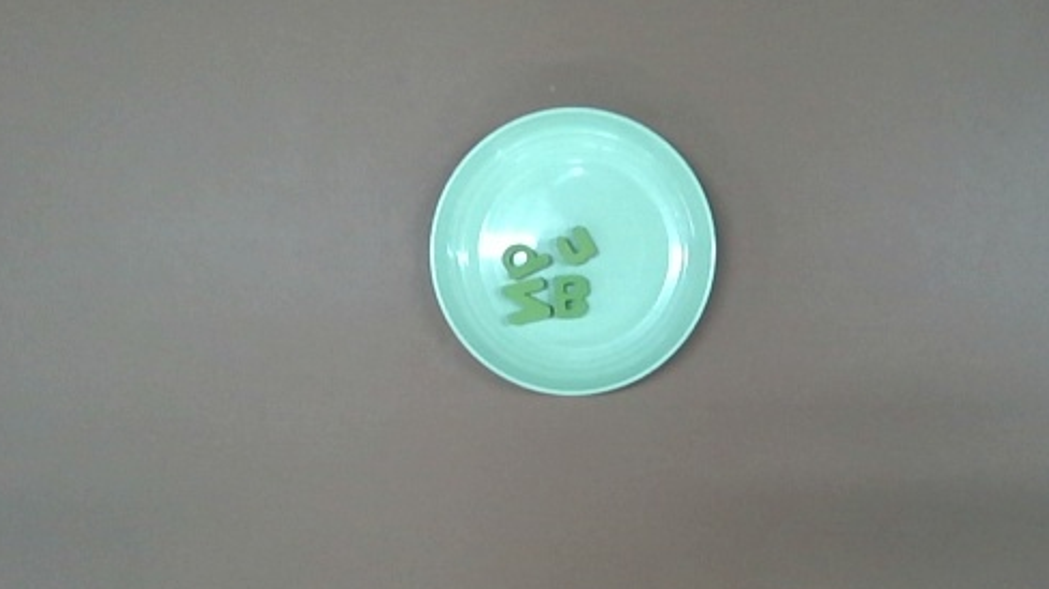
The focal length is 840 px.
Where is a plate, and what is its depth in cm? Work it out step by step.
Pixel: (570, 231)
Endpoints: (572, 108), (572, 394)
Size in the image = 394 − 108 = 286 px
True size ≈ 20.0 cm
Distance = focal length × true size ÷ size in the image = 840 × 20.0 ÷ 286 = 58.7 cm
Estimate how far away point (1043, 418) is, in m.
0.600
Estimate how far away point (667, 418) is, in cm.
61.1
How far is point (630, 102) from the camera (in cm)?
59.8
